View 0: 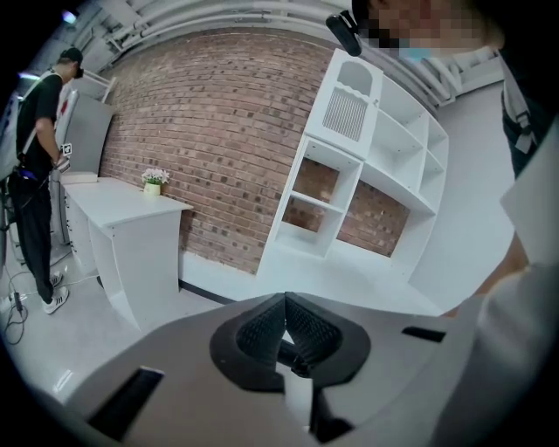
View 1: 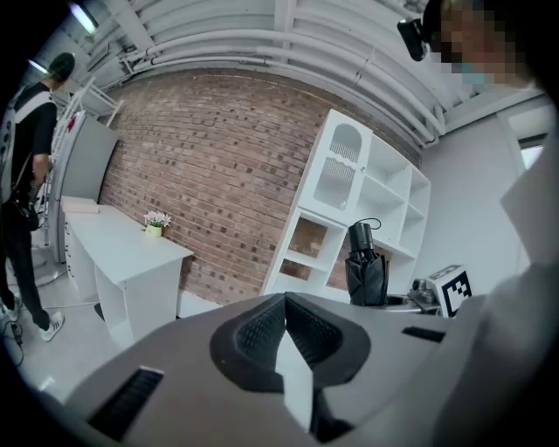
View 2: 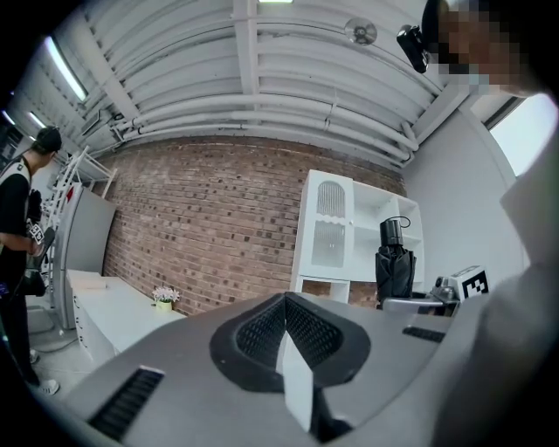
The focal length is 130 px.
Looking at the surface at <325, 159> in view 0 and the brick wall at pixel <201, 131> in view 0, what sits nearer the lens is the surface at <325, 159> in view 0.
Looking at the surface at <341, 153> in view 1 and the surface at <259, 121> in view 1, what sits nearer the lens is the surface at <341, 153> in view 1.
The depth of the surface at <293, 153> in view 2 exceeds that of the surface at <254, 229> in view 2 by 22.2 cm.
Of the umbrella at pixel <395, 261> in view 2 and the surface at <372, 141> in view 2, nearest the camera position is the umbrella at pixel <395, 261> in view 2.
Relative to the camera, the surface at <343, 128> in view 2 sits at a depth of 97.9 cm.
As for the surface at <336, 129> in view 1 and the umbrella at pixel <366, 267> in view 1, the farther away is the surface at <336, 129> in view 1.
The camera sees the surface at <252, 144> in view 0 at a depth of 74.8 cm.
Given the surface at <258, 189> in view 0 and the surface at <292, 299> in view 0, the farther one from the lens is the surface at <258, 189> in view 0.
